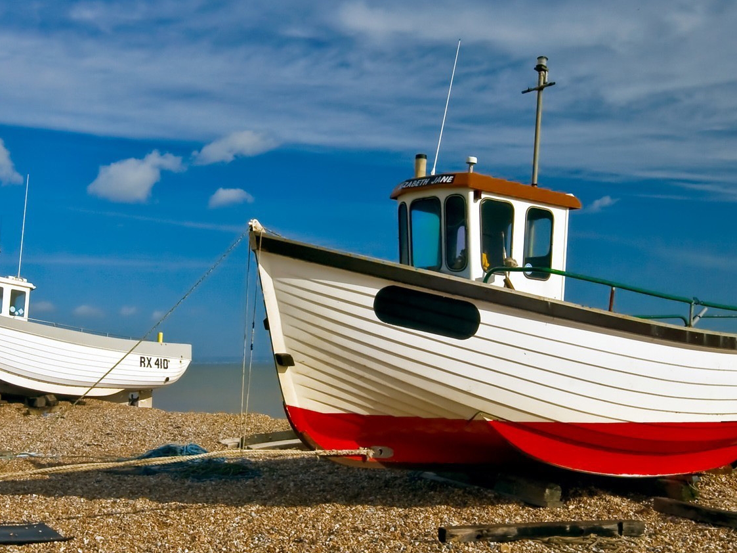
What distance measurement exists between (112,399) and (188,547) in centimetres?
1631

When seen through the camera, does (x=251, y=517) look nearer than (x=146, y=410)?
Yes

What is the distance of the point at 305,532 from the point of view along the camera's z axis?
6375mm

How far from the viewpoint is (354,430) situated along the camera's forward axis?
287 inches

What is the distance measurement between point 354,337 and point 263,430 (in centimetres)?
951

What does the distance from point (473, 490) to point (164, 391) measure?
2930cm

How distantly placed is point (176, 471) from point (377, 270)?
466cm

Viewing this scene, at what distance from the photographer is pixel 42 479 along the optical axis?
883 centimetres

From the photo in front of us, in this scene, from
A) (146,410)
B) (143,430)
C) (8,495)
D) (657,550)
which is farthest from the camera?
(146,410)

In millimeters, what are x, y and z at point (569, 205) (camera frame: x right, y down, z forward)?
(2265, -803, 8587)

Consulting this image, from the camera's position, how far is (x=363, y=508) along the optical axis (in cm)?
735

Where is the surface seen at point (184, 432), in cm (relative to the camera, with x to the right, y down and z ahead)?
(-364, 307, 1477)

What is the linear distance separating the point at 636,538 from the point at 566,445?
45.2 inches

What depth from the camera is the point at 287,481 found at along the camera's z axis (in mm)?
8989

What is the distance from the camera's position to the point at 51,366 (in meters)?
18.0

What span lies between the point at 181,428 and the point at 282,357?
9.19 meters

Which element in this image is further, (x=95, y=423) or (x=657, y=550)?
(x=95, y=423)

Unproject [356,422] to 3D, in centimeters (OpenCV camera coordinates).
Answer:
(-12, 141, 725)

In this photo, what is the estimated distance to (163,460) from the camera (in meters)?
7.81

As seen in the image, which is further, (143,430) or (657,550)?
(143,430)

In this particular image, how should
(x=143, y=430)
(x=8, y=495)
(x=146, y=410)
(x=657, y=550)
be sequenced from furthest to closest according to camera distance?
1. (x=146, y=410)
2. (x=143, y=430)
3. (x=8, y=495)
4. (x=657, y=550)

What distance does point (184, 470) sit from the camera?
965 cm

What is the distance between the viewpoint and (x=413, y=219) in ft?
26.9
